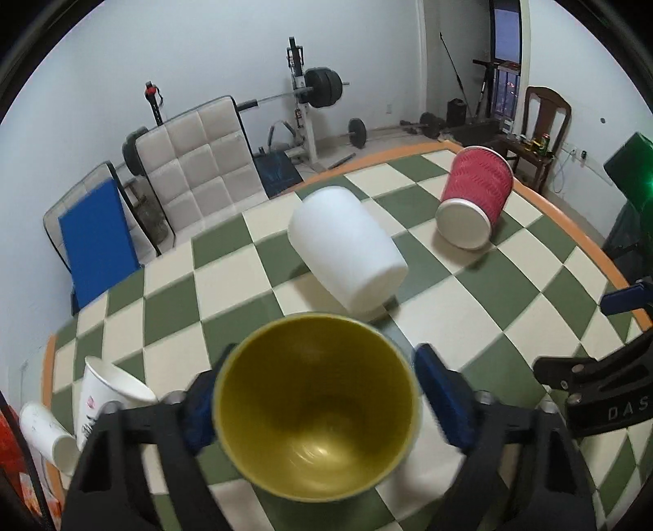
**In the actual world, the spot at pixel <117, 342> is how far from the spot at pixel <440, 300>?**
Approximately 36.3 centimetres

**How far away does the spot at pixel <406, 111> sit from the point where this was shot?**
Approximately 222.7 centimetres

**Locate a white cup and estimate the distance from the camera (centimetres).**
<347, 253>, 17.9 centimetres

